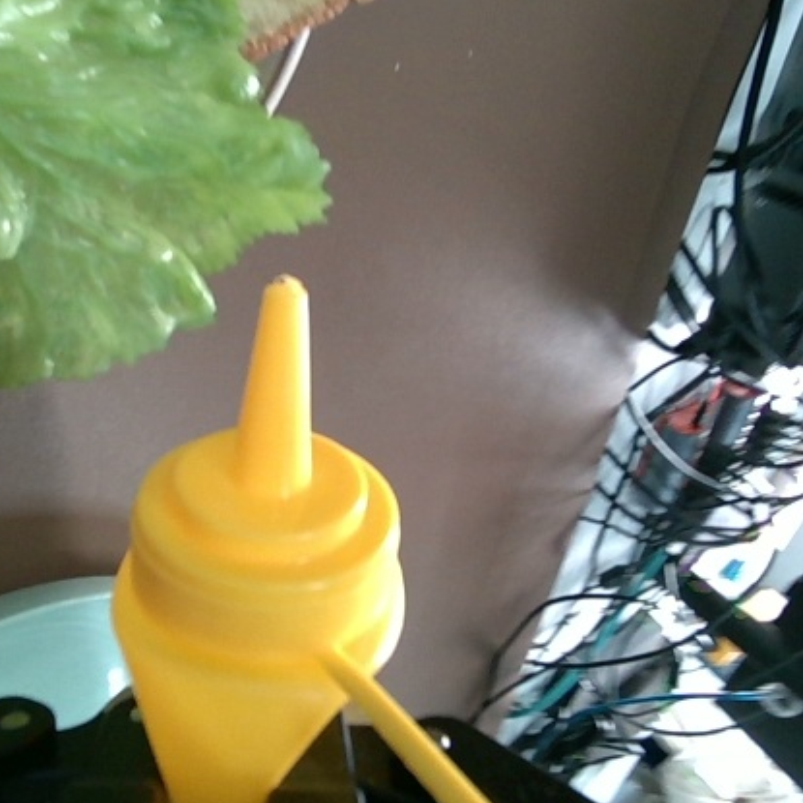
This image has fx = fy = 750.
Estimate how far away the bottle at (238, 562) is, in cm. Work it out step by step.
True size ≈ 4.2 cm
Opposite edges: (137, 497), (386, 657)
Size in the image = sqrt((386 - 137)^2 + (657 - 497)^2) = 296 px
Depth = focal length * true size / size in the image = 750 * 4.2 / 296 = 10.6 cm
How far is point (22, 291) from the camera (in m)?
0.179
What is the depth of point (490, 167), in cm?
31.0
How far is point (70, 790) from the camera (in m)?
0.094
